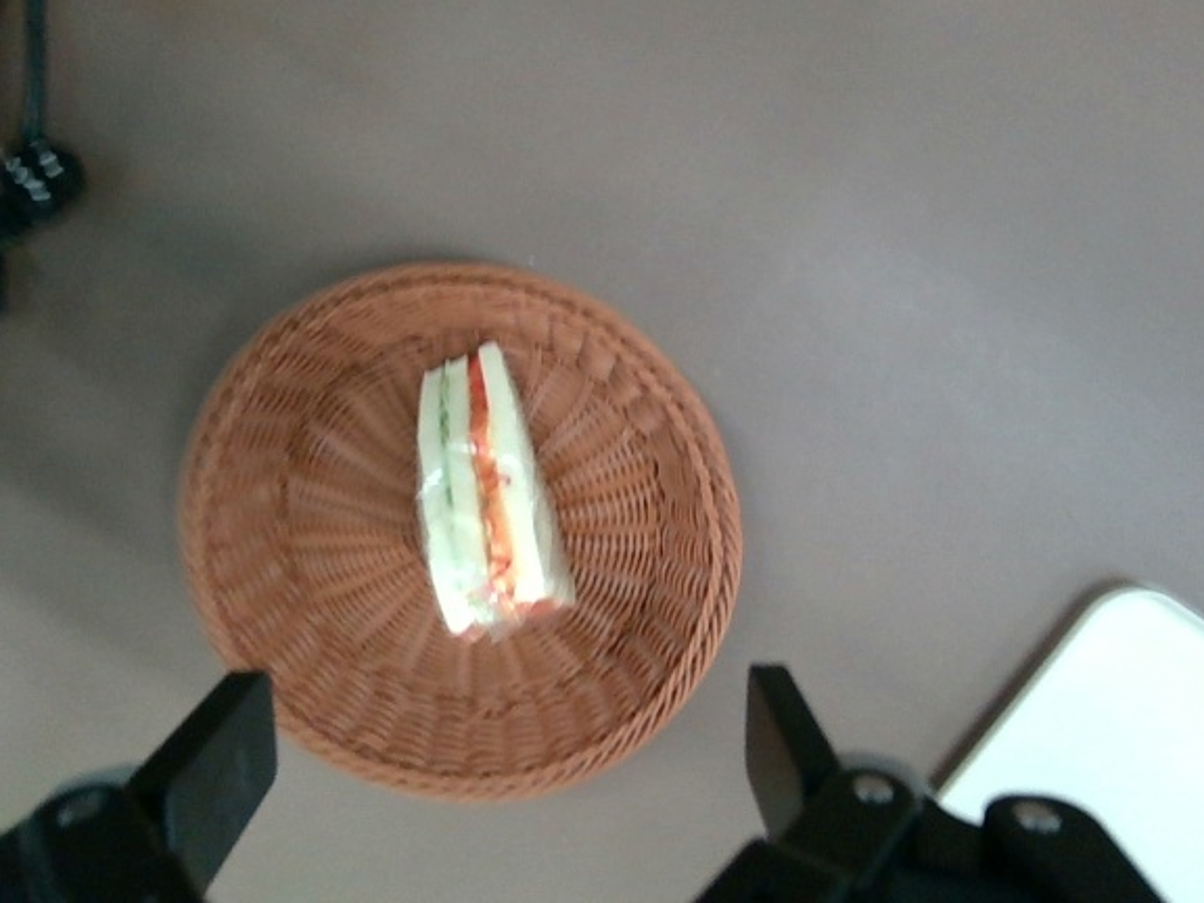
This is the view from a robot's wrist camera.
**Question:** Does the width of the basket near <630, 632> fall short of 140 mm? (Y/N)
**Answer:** N

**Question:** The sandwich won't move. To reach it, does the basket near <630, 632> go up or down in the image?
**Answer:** Up

